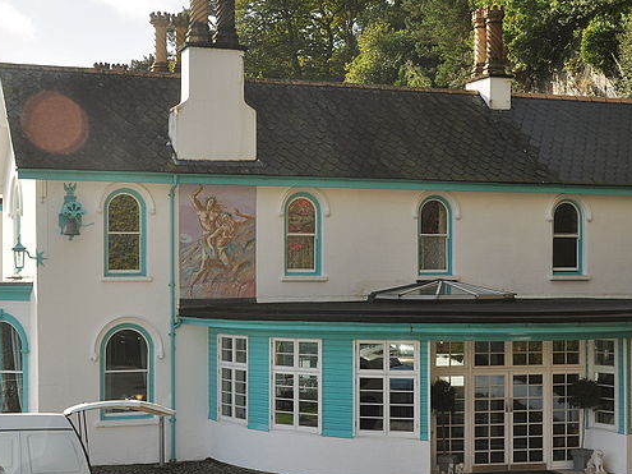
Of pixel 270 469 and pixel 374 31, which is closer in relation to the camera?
pixel 270 469

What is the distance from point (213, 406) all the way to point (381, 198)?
5.89 meters

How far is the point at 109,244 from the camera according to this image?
806 inches

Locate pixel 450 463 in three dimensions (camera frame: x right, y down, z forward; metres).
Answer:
(2.56, 4.31, 18.72)

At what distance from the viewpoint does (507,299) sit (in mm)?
20837

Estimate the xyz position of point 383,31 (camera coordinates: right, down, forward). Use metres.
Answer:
(3.74, -11.37, 54.71)

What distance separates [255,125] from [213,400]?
19.8 feet

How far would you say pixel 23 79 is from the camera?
21.7 meters

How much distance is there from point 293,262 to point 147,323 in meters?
3.44

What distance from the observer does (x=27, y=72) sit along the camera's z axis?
71.8 feet

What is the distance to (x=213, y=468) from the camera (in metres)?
19.9

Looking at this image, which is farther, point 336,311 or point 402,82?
point 402,82

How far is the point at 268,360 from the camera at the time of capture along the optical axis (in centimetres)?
1948

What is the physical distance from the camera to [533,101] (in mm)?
26158

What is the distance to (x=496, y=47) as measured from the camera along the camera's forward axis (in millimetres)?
25565

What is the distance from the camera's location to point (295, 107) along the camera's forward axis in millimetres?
23416

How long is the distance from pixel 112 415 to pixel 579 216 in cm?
1177

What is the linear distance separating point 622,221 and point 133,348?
11.9 metres

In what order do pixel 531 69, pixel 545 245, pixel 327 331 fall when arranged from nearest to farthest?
pixel 327 331
pixel 545 245
pixel 531 69

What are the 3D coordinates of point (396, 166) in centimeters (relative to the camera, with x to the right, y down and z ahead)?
(180, -157, 2214)

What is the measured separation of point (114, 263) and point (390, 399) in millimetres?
6457

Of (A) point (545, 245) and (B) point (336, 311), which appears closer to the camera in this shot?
(B) point (336, 311)

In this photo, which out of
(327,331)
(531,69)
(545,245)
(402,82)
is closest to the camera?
(327,331)
